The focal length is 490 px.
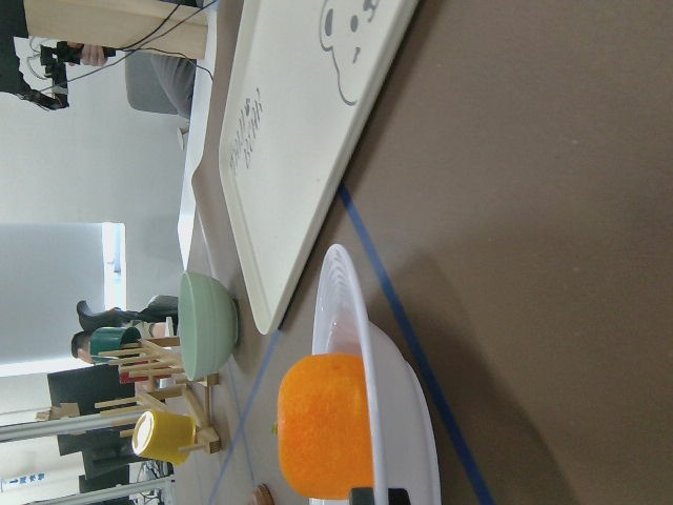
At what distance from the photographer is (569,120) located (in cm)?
16.6

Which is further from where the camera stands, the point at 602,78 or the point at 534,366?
the point at 534,366

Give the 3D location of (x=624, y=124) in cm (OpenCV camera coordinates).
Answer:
(8.8, -3.9, 14.9)

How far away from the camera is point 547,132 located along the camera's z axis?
0.175 m

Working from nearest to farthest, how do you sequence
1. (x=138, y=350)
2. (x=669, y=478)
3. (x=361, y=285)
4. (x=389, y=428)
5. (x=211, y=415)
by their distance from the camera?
1. (x=669, y=478)
2. (x=389, y=428)
3. (x=361, y=285)
4. (x=211, y=415)
5. (x=138, y=350)

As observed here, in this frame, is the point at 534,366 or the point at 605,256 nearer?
the point at 605,256

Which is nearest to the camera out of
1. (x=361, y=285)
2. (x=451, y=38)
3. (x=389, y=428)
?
(x=389, y=428)

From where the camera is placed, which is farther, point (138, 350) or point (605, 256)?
point (138, 350)

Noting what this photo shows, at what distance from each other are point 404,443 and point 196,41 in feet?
4.168

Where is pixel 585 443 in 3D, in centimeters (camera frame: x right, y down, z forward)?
(8.4, 6.5, 16.3)

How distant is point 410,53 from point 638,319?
16.9 cm

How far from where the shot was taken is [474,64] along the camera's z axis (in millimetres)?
208

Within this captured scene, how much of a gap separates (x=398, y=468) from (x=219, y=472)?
633 millimetres

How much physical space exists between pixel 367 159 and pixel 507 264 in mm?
127

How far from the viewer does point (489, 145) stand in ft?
0.661

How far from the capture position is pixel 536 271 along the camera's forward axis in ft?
0.593

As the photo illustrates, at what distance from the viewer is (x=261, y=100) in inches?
18.64

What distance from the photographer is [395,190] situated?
0.266 m

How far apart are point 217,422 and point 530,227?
0.645 metres

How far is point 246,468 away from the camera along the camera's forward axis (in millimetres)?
566

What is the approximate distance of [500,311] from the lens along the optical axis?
0.198m

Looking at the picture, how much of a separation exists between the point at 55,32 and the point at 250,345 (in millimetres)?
998

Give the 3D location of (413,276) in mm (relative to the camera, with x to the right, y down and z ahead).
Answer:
(40, 13, 254)
